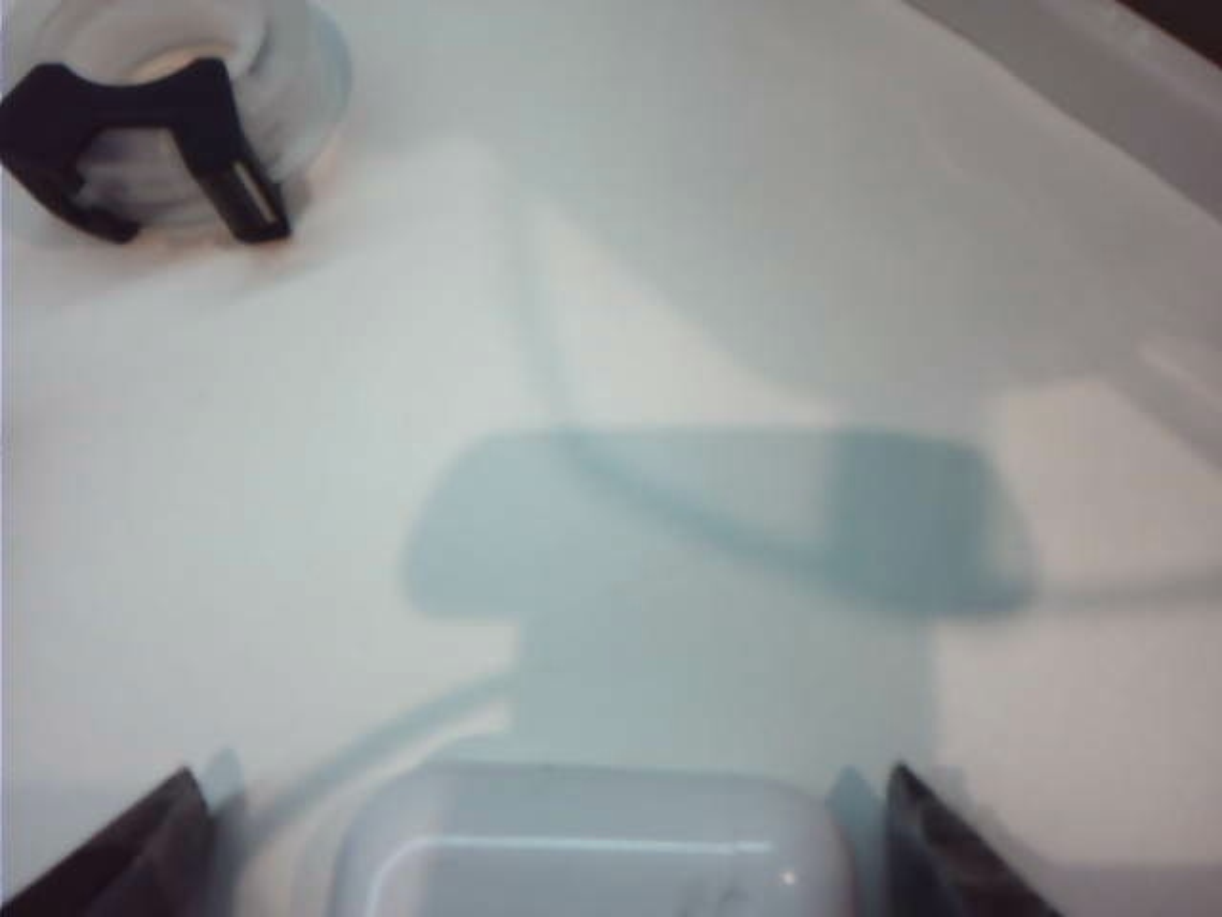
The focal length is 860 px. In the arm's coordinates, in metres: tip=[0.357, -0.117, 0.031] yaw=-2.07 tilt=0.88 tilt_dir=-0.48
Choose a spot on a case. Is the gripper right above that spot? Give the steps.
Case: pixel (594, 841)
Going straight down, the gripper lands at: (542, 808)
Gap right in the picture ≈ 0.006 m
Gap up in the picture ≈ -0.003 m
Picture right, in the arm's axes = (cos(yaw), sin(yaw)) = (cos(-2.07), sin(-2.07)) = (-0.479, -0.878)
Picture up, in the arm's axes = (-sin(yaw), cos(yaw)) = (0.878, -0.479)
Move = gap right × picture right + gap up × picture up = 0.006 × (-0.479, -0.878) + (-0.003) × (0.878, -0.479) = (-0.006, -0.004) m
Goal = tip + move = (0.357, -0.117) + (-0.006, -0.004) = (0.351, -0.121) m
Length of the move = √((-0.006)² + (-0.004)²) = 0.007 m
Lined up (within 0.02 m)? 0.007 < 0.02, so yes
